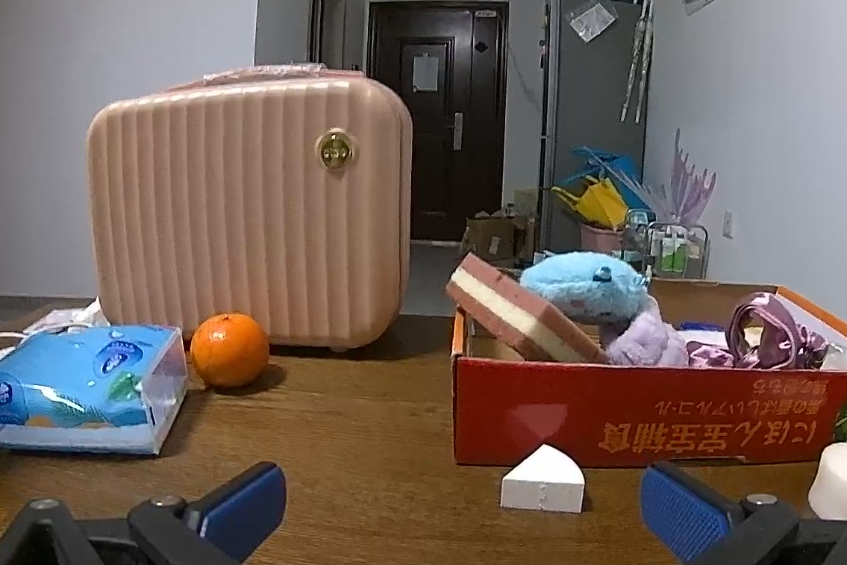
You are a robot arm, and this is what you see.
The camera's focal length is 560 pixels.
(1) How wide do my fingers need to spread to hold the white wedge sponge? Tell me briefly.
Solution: Probably around 1.7 in.
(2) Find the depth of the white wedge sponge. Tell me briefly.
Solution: Roughly 11.3 in from the viewpoint.
